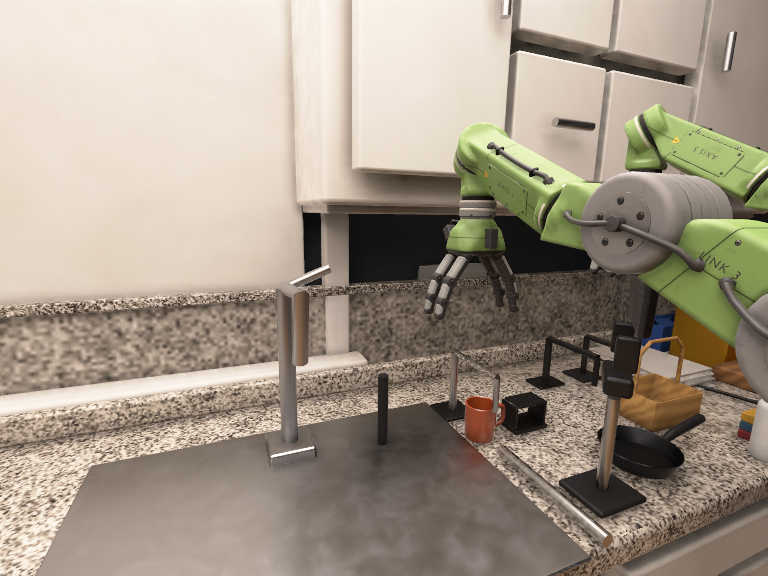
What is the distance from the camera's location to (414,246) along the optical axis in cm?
144.7

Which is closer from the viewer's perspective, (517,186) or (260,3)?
(517,186)

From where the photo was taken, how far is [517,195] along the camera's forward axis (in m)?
0.52

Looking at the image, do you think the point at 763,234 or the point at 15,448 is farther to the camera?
the point at 15,448

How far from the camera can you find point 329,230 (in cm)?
120.5

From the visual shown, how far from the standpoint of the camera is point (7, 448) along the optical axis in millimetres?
863

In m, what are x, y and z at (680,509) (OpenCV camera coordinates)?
(0.542, 0.405, 0.714)

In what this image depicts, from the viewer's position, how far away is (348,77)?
845 millimetres

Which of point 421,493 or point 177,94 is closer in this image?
point 421,493

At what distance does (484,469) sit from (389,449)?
20.6cm

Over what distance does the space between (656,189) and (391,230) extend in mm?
1092

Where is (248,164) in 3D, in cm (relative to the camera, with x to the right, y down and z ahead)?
(-38.3, -34.9, 110.3)

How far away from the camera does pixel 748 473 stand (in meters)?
0.81

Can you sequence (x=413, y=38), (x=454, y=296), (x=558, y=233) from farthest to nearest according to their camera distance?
(x=454, y=296) > (x=413, y=38) > (x=558, y=233)

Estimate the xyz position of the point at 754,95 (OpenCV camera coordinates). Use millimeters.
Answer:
(1193, -620, 1257)

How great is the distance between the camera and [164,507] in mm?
691

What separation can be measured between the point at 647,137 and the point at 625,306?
1327 millimetres

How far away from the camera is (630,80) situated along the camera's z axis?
1.05 meters

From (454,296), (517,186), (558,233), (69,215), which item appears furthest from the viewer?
(454,296)

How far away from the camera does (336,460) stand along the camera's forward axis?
0.83 meters

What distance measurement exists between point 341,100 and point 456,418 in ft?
2.64

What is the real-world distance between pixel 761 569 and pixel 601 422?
0.41 meters

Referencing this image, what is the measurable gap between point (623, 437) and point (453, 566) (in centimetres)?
57.3
